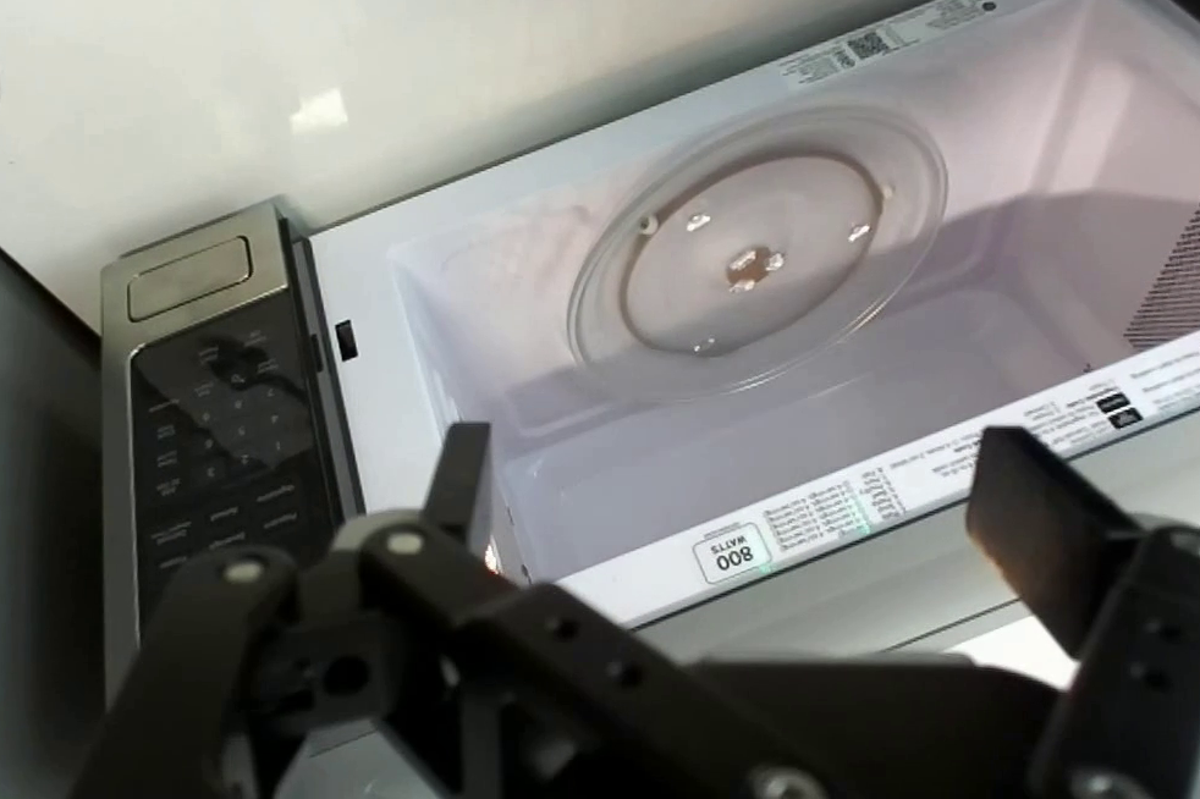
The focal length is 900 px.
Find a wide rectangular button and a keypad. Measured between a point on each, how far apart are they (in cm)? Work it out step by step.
Wide rectangular button: at (214, 269), depth ≈ 46.6 cm
Keypad: at (230, 470), depth ≈ 40.1 cm
Difference in the image plane ≈ 10.2 cm
Depth difference = 46.6 - 40.1 = 6.5 cm
Straight-line distance = √(difference in the image plane² + depth difference²) = √(10.2² + 6.5²) = 12.1 cm
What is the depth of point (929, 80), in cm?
54.6
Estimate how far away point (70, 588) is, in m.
0.471
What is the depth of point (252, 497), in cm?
39.2
